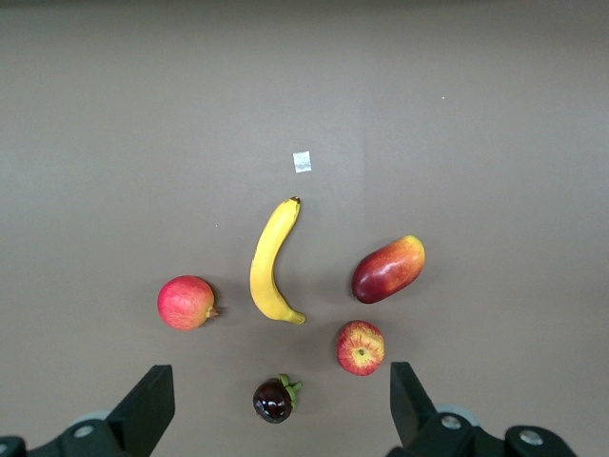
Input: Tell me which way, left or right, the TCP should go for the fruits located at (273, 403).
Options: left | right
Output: left
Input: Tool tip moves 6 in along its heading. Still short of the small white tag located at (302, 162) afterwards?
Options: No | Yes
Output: Yes
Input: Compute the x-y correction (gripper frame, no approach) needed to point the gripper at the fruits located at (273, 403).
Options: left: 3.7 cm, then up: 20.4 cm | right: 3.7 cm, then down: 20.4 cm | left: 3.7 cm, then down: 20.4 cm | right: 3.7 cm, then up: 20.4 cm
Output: left: 3.7 cm, then down: 20.4 cm
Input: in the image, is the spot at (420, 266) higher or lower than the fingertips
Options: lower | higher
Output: higher
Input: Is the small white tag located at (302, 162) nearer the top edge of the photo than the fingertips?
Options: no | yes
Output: yes
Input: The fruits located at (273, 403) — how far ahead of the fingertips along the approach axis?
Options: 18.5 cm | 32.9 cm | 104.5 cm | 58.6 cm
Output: 32.9 cm
